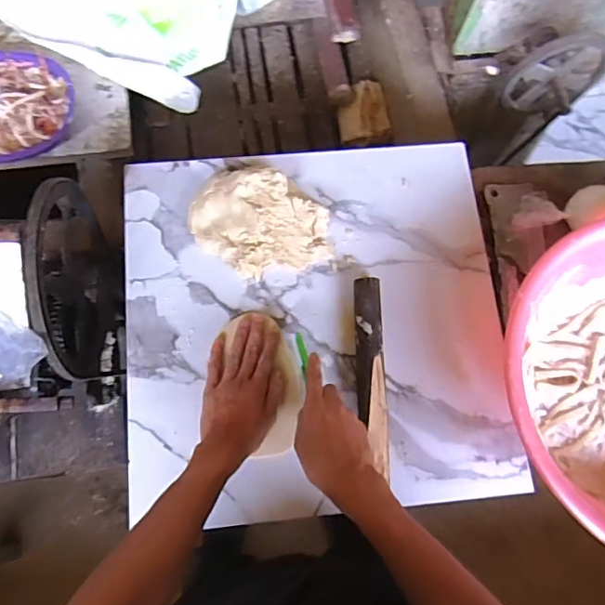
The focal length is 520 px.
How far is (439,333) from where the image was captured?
701mm

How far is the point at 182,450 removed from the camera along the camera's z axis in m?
0.631

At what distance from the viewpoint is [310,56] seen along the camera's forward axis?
124.6 cm

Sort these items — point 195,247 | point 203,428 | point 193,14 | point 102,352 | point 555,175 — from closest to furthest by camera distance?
1. point 203,428
2. point 195,247
3. point 555,175
4. point 102,352
5. point 193,14

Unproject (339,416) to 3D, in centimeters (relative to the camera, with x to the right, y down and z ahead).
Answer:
(4.0, 12.2, 54.4)

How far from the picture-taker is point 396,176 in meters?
0.760

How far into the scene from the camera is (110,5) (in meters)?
0.967

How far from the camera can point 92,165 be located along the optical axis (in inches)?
39.50

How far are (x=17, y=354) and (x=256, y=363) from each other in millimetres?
266

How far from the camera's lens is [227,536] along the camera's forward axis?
123.4 cm

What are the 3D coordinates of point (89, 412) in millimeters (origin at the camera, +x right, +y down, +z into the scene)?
(-349, 181, 852)

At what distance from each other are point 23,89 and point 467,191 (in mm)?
770

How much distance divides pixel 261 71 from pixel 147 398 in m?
0.925

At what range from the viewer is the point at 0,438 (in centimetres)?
83.5

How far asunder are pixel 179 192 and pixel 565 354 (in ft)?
1.898

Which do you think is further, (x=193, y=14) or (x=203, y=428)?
(x=193, y=14)

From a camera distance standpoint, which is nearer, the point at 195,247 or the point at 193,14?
the point at 195,247

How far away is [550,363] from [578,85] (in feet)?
2.223

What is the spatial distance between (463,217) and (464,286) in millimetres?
107

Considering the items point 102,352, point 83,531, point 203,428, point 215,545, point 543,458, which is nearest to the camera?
point 543,458

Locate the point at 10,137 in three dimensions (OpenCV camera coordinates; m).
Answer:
(-0.497, -0.280, 0.899)

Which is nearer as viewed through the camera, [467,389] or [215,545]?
[467,389]

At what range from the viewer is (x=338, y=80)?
119.6cm
